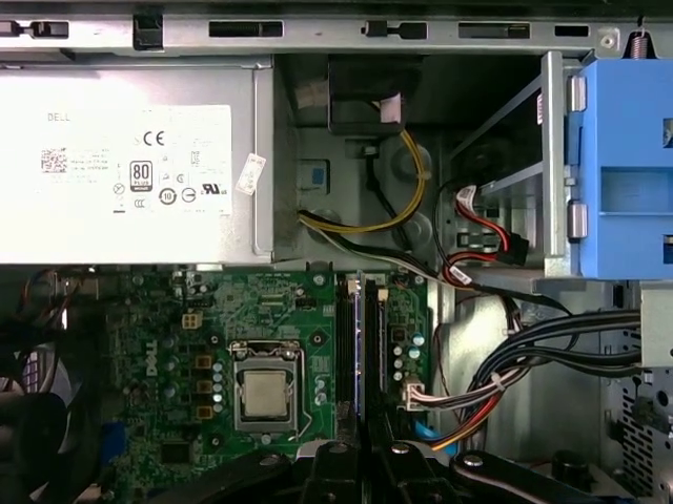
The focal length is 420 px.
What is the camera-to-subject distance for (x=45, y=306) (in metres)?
0.240

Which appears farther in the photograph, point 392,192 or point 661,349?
point 392,192

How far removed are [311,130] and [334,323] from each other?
145 mm

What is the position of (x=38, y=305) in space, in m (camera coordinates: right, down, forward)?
(-0.168, 0.027, 0.234)

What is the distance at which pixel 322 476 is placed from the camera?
3.80 inches

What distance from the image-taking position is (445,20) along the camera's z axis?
0.153 m

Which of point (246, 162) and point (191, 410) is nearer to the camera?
point (246, 162)

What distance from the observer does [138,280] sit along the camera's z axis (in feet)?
0.991

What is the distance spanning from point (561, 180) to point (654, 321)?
0.066 meters

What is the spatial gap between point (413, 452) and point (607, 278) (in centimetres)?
9.8

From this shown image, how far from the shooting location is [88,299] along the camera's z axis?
0.268m

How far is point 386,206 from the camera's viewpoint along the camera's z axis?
312 millimetres

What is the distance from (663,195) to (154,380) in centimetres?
31.6

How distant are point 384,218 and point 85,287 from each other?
0.687 ft

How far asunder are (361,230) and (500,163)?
0.096 meters

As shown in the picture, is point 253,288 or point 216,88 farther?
point 253,288

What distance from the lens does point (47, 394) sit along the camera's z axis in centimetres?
20.9

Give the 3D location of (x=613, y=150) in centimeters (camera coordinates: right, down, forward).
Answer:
(10.2, -3.9, 15.1)

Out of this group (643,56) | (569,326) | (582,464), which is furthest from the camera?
(582,464)

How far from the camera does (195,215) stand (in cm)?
16.2

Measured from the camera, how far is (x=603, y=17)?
154 mm

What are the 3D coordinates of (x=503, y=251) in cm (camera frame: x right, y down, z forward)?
(9.3, -0.3, 23.0)

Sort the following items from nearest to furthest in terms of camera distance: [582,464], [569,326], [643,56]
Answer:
[643,56], [569,326], [582,464]
